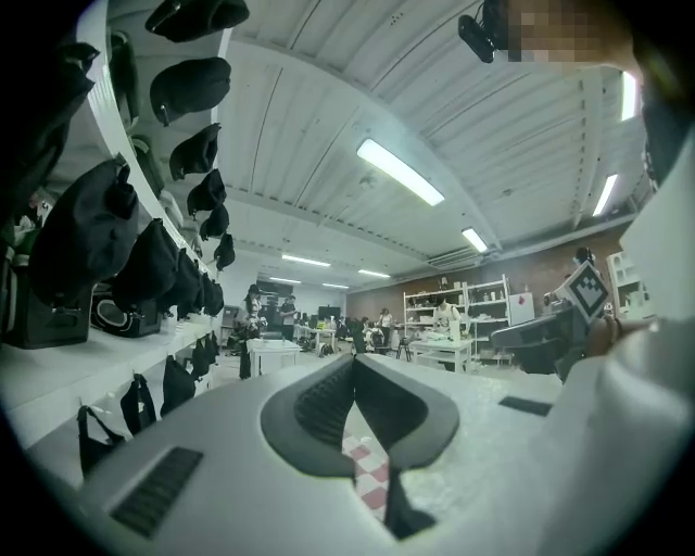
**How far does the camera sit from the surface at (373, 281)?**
About 216.1 in

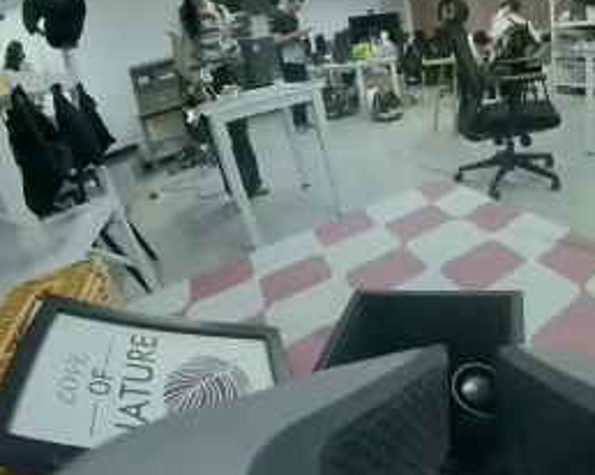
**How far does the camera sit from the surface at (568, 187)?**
About 59.2 in

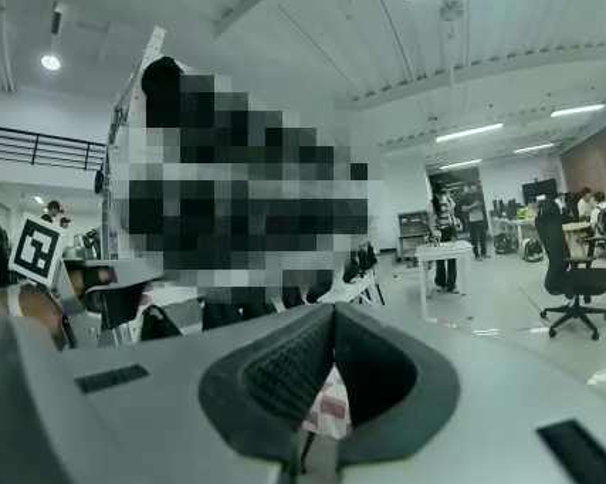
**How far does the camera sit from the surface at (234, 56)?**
About 60.3 in

